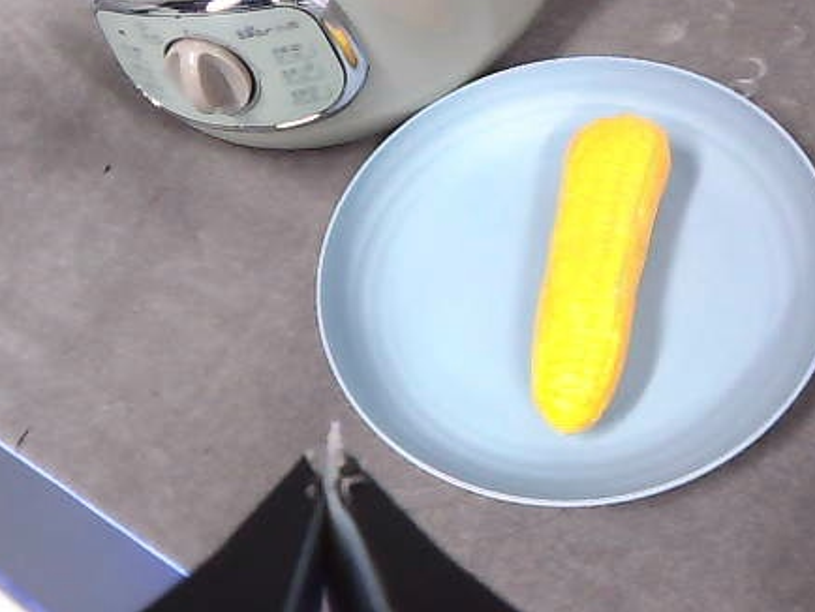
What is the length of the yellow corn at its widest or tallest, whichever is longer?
12.9 centimeters
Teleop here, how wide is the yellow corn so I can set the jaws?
3.4 centimeters
